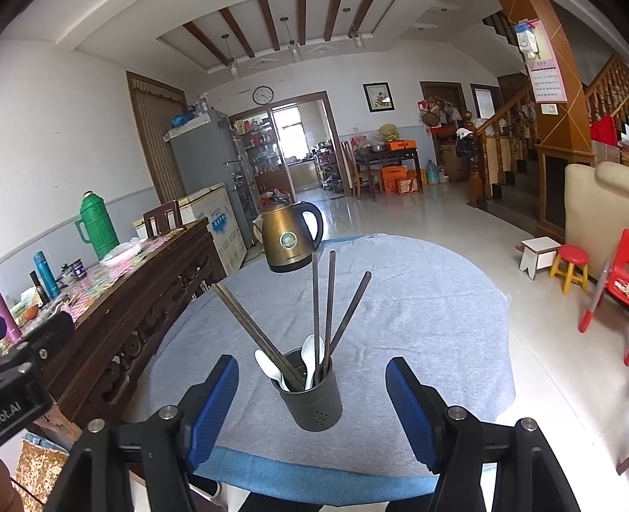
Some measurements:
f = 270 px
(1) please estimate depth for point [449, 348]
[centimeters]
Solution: The camera is 39.8 centimeters from point [449, 348].
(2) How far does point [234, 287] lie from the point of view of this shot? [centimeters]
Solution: It's about 83.3 centimeters away.
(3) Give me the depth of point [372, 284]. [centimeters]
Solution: I'd say 65.4 centimeters.
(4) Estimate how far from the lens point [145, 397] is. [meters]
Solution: The depth is 0.489 meters.
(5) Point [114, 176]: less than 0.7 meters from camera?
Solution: No.
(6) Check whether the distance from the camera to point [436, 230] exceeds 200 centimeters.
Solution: Yes.
